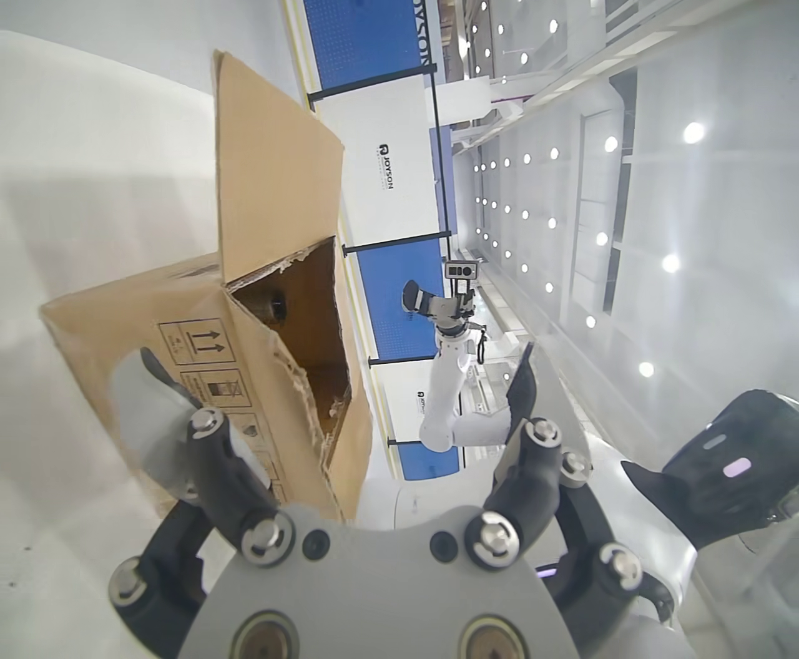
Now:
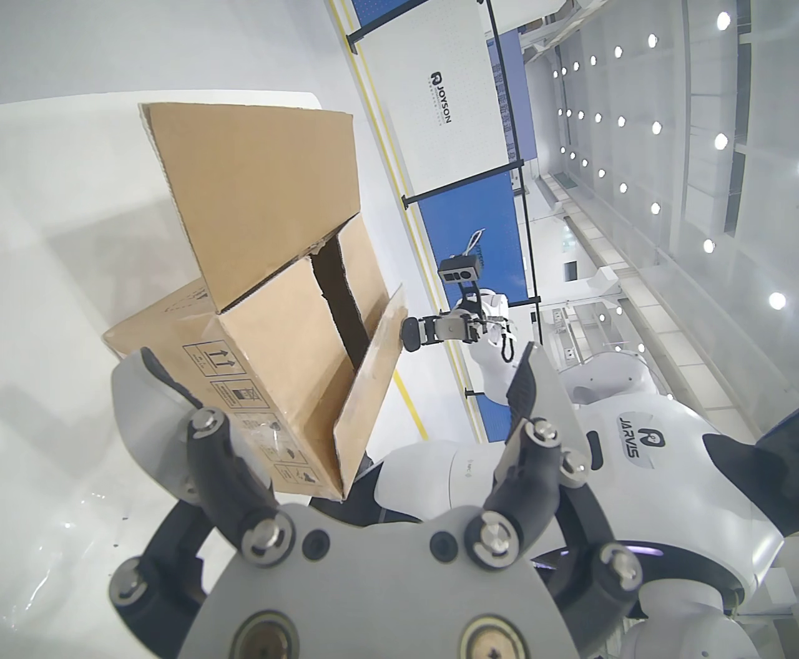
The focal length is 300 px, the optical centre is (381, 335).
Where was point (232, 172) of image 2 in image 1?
[264, 151]
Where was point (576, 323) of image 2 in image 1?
[485, 380]
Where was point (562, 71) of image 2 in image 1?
[481, 167]
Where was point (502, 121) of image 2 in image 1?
[436, 196]
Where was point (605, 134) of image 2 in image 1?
[512, 223]
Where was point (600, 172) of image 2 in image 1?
[507, 253]
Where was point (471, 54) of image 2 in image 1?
[415, 136]
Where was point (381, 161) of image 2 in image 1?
hidden
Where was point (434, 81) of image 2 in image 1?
[382, 151]
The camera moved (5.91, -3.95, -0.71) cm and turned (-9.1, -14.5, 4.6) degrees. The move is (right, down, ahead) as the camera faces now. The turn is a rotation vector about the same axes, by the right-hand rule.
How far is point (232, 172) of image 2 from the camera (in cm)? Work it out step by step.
Same point in image 1: (264, 151)
Lens distortion: small
Corrected for the turn = (264, 151) rotated by (9.1, 14.5, -4.6) degrees = (321, 103)
Parallax in x = 321 − 232 = 89 px
Pixels from centre = 321 − 381 = -60 px
Depth = (focal length × move right − pixels from centre × move ahead) / parallax = (300 × 5.91 − (-60) × (-0.71)) / 89 = (1773 − 42.6) / 89 = 1730.4 / 89 = 19.4 cm
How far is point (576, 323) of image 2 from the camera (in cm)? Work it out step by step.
Same point in image 1: (485, 380)
Lens distortion: small
Corrected for the turn = (485, 380) rotated by (9.1, 14.5, -4.6) degrees = (581, 322)
Parallax in x = 581 − 576 = 5 px, too small to triangulate
Depth by eye ≈ 590.4 cm
